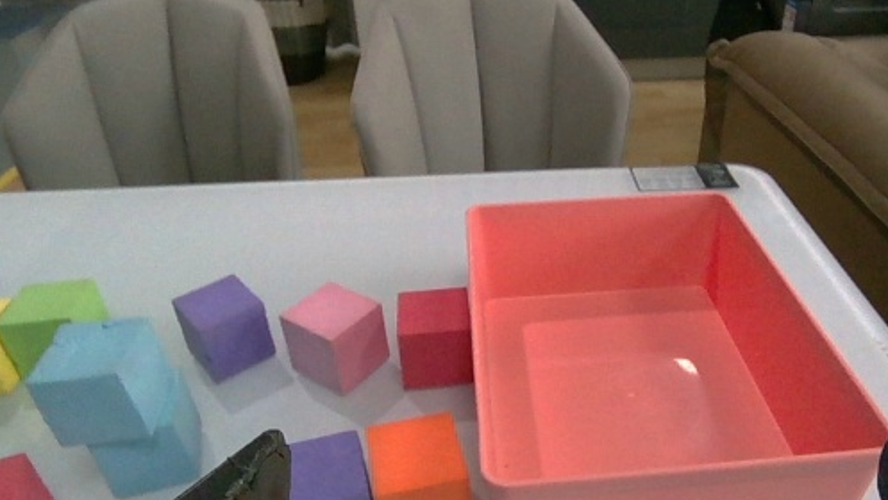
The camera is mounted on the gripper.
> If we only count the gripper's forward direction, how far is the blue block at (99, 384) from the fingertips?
271 millimeters
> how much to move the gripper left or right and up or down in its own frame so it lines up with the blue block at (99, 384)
left by 272 millimeters / down by 199 millimeters
